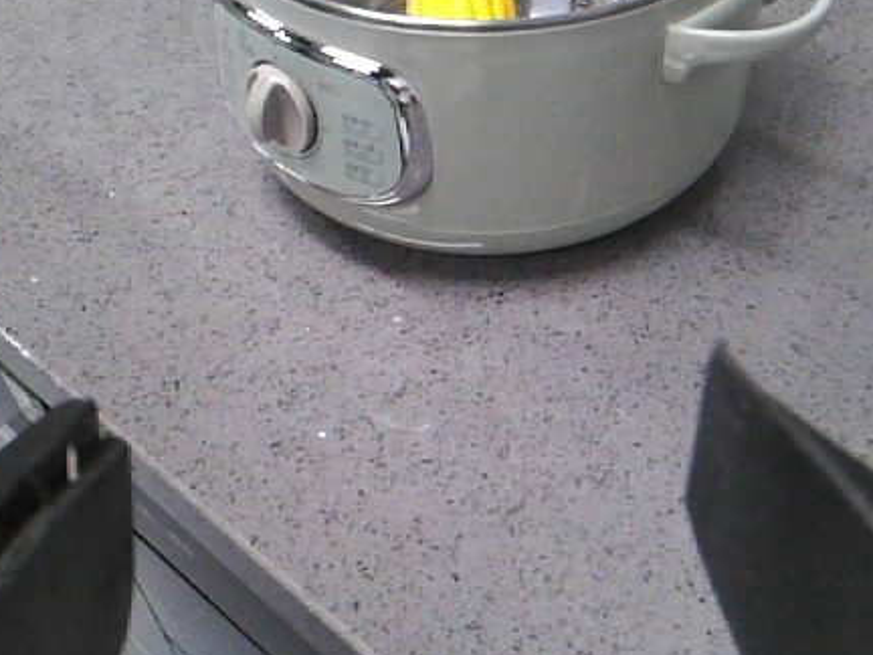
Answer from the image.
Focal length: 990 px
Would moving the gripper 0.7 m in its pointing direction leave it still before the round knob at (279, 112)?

no

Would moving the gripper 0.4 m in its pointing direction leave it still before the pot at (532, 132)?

no

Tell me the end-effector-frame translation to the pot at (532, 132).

The hand-frame displacement from the fingertips to the pot at (532, 132) is 5.1 cm to the right, 4.0 cm down and 26.1 cm forward.

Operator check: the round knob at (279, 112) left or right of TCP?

Left, that's it.

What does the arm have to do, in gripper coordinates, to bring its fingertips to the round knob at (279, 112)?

The gripper should go 4.7 cm to the left, 4.1 cm down and 29.0 cm forward.

